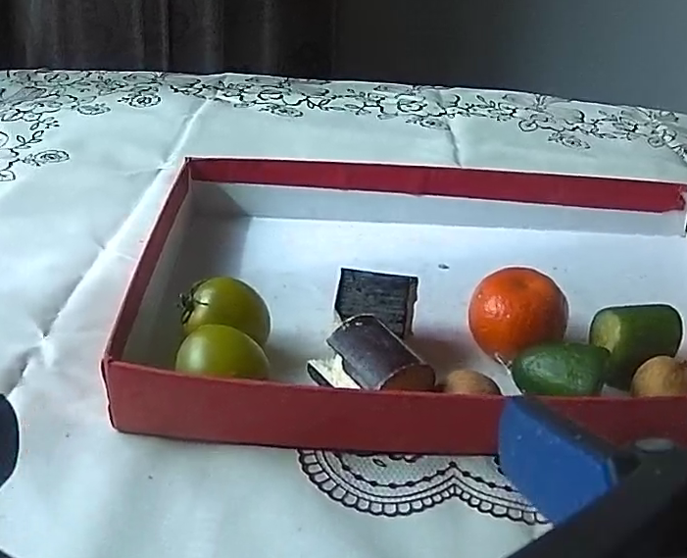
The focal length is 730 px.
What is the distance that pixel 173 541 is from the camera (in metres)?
0.224

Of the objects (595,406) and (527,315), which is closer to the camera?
(595,406)

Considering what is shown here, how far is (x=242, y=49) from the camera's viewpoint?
1.239 meters

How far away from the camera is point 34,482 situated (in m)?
0.237

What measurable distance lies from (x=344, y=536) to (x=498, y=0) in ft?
3.848

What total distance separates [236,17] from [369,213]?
917 mm

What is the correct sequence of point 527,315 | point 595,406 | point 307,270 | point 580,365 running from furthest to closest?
point 307,270 > point 527,315 > point 580,365 > point 595,406

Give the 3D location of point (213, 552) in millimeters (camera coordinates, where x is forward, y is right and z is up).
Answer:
(223, -40, -89)

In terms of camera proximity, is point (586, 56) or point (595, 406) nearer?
point (595, 406)

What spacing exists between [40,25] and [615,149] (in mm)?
608

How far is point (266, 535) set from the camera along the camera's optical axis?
23.1 cm

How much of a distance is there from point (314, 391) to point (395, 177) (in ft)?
0.643

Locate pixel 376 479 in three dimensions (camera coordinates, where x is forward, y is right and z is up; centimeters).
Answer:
(25.9, 1.3, -7.3)

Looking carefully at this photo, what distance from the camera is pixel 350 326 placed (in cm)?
27.6

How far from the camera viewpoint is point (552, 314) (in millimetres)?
307

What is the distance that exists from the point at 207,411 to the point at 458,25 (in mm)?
1165

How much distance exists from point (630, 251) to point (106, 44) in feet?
2.315

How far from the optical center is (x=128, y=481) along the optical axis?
0.245 metres

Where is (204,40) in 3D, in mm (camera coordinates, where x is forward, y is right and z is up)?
(1010, -199, 346)

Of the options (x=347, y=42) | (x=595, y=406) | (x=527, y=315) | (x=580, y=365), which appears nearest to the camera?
(x=595, y=406)

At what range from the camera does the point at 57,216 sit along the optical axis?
0.408m

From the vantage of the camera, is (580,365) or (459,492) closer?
(459,492)

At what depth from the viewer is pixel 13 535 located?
0.215 metres
